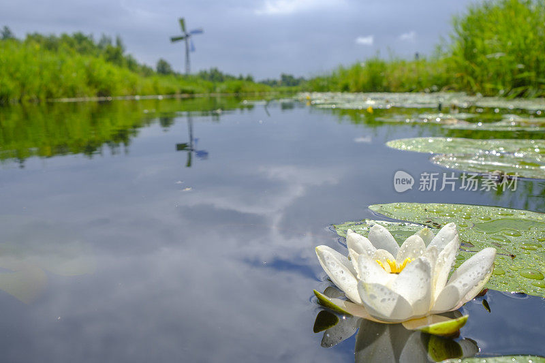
Depth comparison between the spot at pixel [291, 292] and the white water lily flower: which is farther?
The spot at pixel [291, 292]
which one is more distant the lily petal at [466, 280] or the spot at pixel [18, 287]
The spot at pixel [18, 287]
I'd like the distance from the camera to the spot at pixel [434, 310].
About 33.5 centimetres
Could you work out the distance between the lily petal at [466, 280] and the white water lily flower at [406, 272]?
About 5.1 centimetres
How far does the spot at pixel [189, 276] lie from the point of view of this shot?
About 40.2 centimetres
